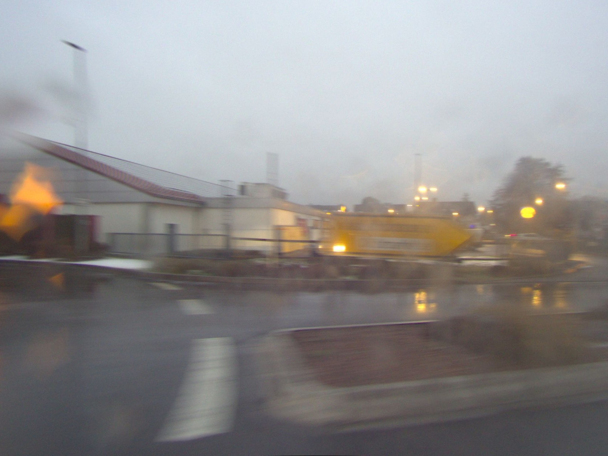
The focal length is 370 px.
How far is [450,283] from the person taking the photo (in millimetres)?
11324

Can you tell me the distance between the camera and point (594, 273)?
13978 millimetres

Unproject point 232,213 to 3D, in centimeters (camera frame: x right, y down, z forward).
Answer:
(-516, -99, 2725)

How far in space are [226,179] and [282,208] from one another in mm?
5074

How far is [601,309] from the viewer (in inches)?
216

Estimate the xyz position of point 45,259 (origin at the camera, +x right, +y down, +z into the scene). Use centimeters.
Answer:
(-1048, 124, 1559)

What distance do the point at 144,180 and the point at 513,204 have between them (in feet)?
88.7

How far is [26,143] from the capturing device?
79.6ft

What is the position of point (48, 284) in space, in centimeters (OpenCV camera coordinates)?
(-1079, 231, 1623)

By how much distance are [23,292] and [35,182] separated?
8.46m

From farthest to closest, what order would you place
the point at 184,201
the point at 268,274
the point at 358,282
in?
1. the point at 184,201
2. the point at 268,274
3. the point at 358,282

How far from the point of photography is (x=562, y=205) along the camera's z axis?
42.1m

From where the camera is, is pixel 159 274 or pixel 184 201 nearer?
pixel 159 274

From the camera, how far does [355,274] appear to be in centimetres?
1180

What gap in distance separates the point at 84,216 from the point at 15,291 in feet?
16.7

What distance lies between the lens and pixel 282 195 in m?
34.1

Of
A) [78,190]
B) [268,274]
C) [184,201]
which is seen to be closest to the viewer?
[268,274]

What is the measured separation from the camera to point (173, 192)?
2560 centimetres

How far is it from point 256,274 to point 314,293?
1.95 meters

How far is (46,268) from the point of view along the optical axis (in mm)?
16146

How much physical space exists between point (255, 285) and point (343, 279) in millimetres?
2699

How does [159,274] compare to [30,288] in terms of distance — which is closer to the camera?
[159,274]

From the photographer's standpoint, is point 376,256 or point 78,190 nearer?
point 376,256
